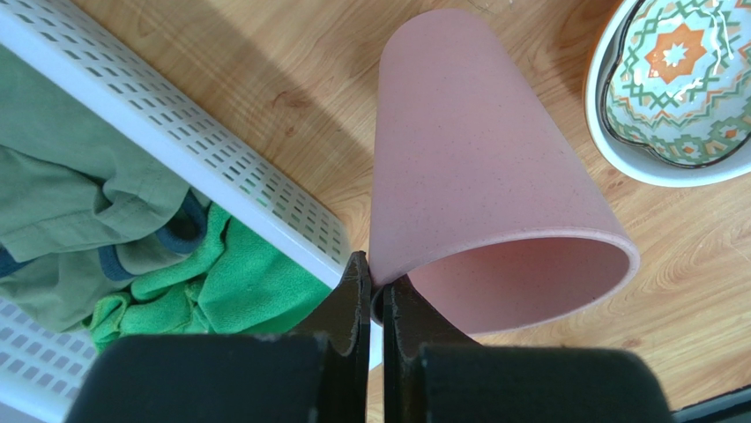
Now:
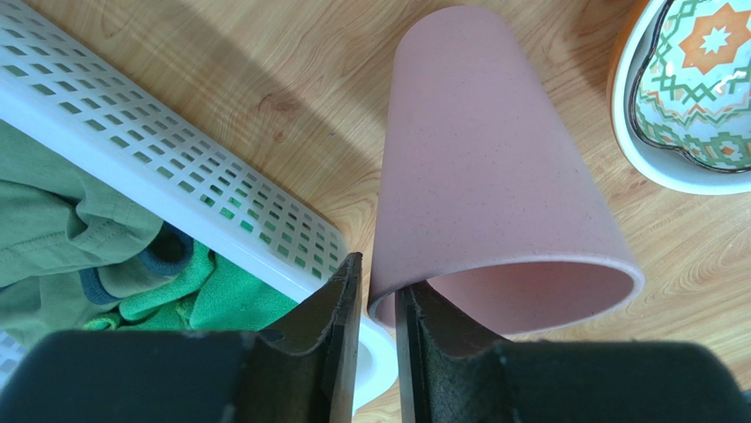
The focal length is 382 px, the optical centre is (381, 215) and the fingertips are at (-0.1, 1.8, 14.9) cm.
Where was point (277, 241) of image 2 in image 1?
[287, 219]
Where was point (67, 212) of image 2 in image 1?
[94, 190]
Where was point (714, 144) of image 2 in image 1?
[677, 145]
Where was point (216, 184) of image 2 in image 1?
[234, 166]
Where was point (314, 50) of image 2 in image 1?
[326, 53]
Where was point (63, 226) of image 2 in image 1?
[89, 203]
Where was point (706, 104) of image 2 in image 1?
[670, 110]
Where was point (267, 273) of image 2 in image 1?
[284, 242]
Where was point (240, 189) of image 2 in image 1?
[254, 173]
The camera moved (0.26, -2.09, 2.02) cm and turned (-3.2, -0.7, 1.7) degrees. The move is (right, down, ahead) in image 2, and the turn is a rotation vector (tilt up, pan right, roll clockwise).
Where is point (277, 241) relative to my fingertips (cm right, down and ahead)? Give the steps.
Same point in image 1: (287, 219)
Lens distortion: small
Without the rotation = (287, 219) rotated by (3.2, 0.7, -1.7) degrees = (292, 200)
Disparity in y = 200 - 241 = -41 px
Pixels from centre = 200 - 215 = -15 px
Depth = (focal length · move down - pixels from centre · move ahead) / disparity = (382 · (-2.09) - (-15) · 2.02) / (-41) = (-798.38 - (-30.3)) / (-41) = -768.08 / (-41) = 18.7 cm
Right of the camera = (x - centre x) · depth / focal length = (277 - 381) · 18.7 / 382 = -5.1 cm
Down from the camera = (y - centre y) · depth / focal length = (241 - 215) · 18.7 / 382 = 1.3 cm
From the fingertips = (right, down, depth) - fingertips = (-5.1, 1.3, 18.7) - (-0.1, 1.8, 14.9) = (-5.0, -0.5, 3.8) cm
Between the fingers? no
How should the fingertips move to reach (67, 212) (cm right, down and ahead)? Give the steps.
Same point in image 1: (94, 190)
Lens distortion: small
Without the rotation = (94, 190) rotated by (3.2, 0.7, -1.7) degrees = (99, 177)
Disparity in y = 177 - 212 = -35 px
Pixels from centre = 177 - 215 = -38 px
Depth = (focal length · move down - pixels from centre · move ahead) / disparity = (382 · (-2.09) - (-38) · 2.02) / (-35) = (-798.38 - (-76.76)) / (-35) = -721.62 / (-35) = 20.6 cm
Right of the camera ≈ -17.2 cm
Down from the camera ≈ -0.1 cm
From the fingertips = (right, down, depth) - fingertips = (-17.2, -0.1, 20.6) - (-0.1, 1.8, 14.9) = (-17.1, -1.9, 5.7) cm
Between the fingers? no
